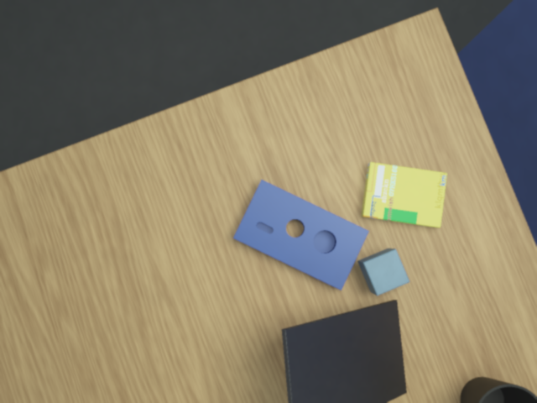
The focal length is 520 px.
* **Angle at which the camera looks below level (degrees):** 86°
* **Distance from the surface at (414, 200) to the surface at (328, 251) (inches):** 5 inches
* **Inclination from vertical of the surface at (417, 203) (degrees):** 90°
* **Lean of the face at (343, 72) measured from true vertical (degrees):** 90°
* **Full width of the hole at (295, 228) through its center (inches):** 1 inch
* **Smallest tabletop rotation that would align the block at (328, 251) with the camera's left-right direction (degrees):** 26°
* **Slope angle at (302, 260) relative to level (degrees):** 0°
